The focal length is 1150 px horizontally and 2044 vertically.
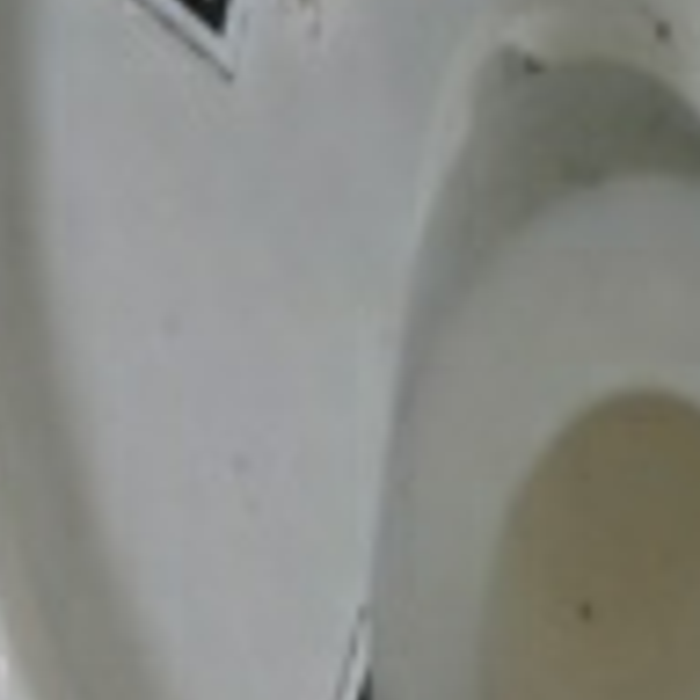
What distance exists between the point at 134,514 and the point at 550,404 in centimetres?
12.3

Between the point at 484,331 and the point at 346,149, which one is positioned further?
the point at 346,149

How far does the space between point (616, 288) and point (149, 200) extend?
0.12 m

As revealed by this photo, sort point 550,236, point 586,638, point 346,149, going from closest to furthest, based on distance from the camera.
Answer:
point 550,236 → point 586,638 → point 346,149

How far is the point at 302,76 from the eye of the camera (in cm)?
18.0

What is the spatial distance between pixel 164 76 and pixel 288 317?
27 millimetres

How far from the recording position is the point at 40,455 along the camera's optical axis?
0.19 metres

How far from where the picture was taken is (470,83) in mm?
169

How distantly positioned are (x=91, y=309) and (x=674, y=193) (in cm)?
12.7

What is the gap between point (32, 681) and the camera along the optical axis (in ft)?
0.62

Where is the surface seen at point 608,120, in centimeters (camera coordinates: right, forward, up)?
(2.1, 9.5, 1.1)

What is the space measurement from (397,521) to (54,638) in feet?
0.40

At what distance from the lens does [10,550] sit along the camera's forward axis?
0.19 meters

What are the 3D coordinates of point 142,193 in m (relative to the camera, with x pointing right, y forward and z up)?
(-0.031, 0.186, 0.013)

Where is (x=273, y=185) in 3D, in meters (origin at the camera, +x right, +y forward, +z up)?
(-0.011, 0.183, 0.014)

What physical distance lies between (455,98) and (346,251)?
23mm

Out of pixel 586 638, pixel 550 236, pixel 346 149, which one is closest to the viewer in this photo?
pixel 550 236

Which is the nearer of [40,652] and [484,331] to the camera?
[484,331]

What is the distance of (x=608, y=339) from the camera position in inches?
3.20

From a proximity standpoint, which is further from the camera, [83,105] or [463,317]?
[83,105]

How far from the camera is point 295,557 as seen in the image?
19.3 cm

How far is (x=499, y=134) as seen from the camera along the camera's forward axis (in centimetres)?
10.9

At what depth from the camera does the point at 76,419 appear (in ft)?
0.63
